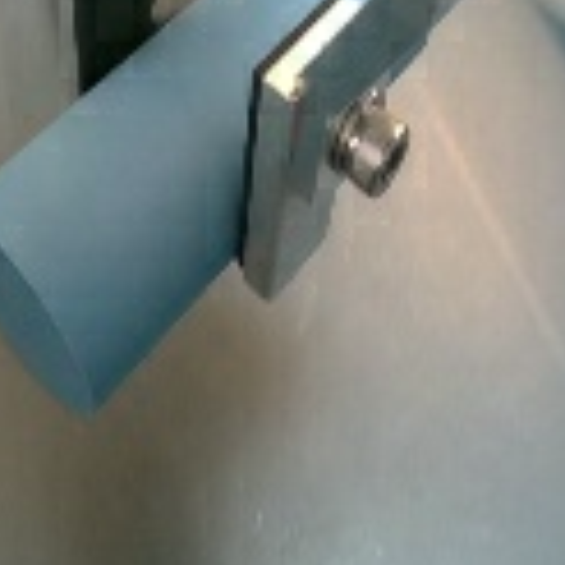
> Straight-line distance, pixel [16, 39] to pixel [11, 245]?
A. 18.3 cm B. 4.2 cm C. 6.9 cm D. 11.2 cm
A
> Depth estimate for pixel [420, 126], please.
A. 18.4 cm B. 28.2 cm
B
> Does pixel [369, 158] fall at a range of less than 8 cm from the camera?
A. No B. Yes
A
